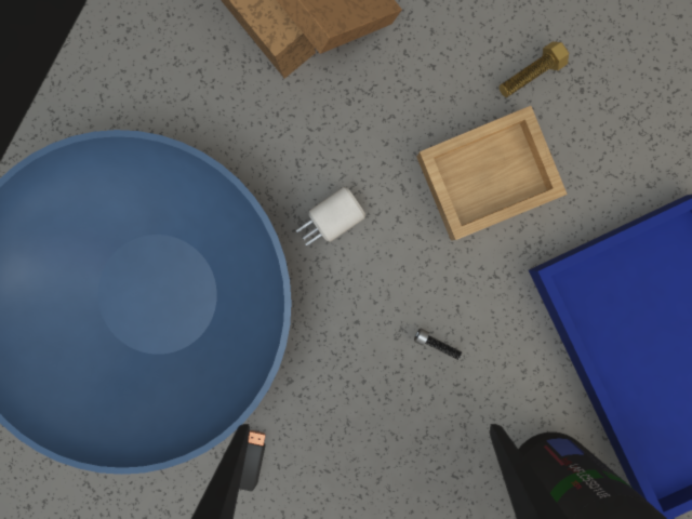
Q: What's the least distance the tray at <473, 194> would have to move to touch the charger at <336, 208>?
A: 0.057 m
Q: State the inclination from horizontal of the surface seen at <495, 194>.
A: 0°
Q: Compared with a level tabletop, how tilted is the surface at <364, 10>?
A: 38°
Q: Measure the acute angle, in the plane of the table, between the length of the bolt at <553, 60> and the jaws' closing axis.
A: 34°
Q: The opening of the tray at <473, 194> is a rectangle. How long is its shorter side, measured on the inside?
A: 0.058 m
